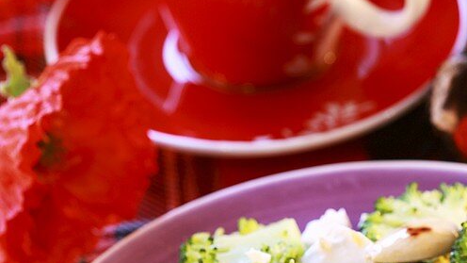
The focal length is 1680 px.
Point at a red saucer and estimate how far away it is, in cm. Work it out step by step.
Position in the image: (268, 108)
Endpoints: (44, 46), (461, 50)
Size in the image = √((461 - 44)² + (50 - 46)²) = 417 px
Actual size ≈ 12.7 cm
Depth = focal length × actual size / size in the image = 1680 × 12.7 / 417 = 51.2 cm
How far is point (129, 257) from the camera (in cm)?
43.8
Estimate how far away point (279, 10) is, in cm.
48.6
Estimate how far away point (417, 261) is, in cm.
41.8
